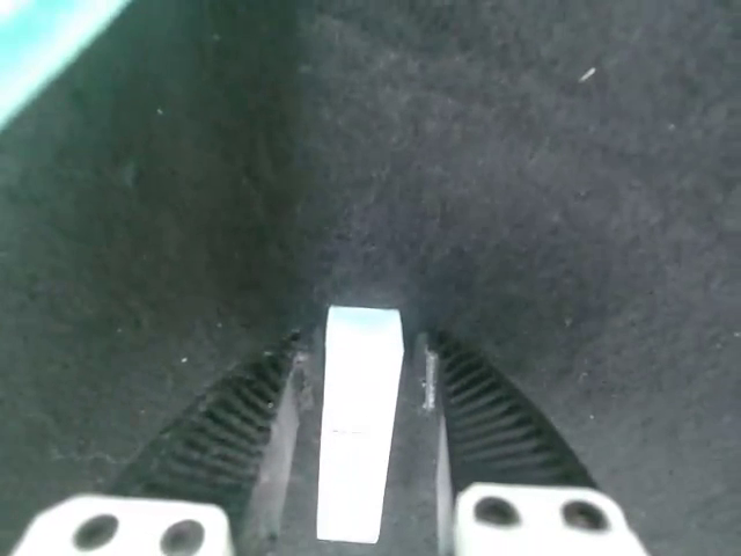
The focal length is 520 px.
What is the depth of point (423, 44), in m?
0.10
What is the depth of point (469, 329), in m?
0.13
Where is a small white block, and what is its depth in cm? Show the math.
Location: (357, 440)
Endpoints: (322, 423), (392, 426)
Size in the image = sqrt((392 - 322)^2 + (426 - 423)^2) = 70 px
Actual size ≈ 1.7 cm
Distance from the camera = focal length * actual size / size in the image = 520 * 1.7 / 70 = 12.6 cm
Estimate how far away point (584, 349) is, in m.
0.13
